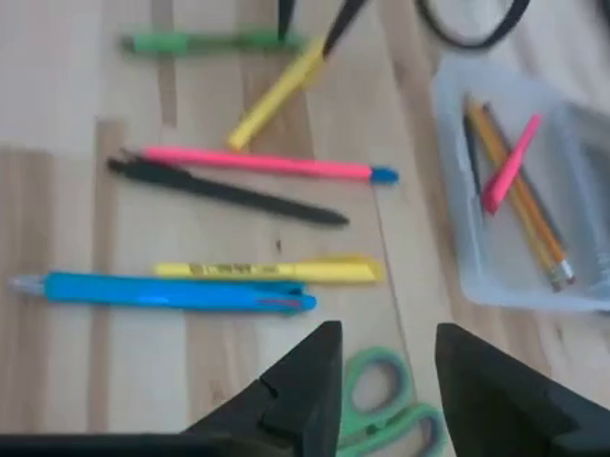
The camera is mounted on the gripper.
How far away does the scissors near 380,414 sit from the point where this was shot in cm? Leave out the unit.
25.9
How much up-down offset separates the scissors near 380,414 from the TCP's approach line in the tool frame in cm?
11.6 down
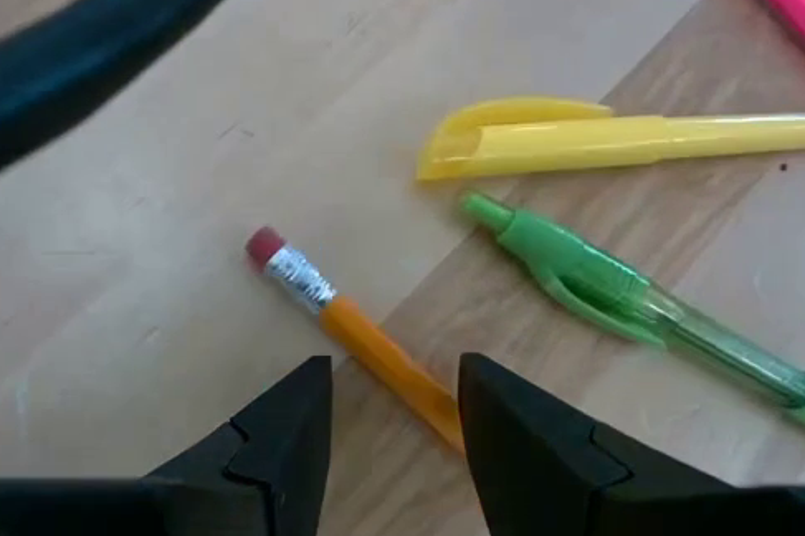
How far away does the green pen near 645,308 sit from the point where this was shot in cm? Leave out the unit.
12.3
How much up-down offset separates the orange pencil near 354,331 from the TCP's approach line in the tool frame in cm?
0.9 up
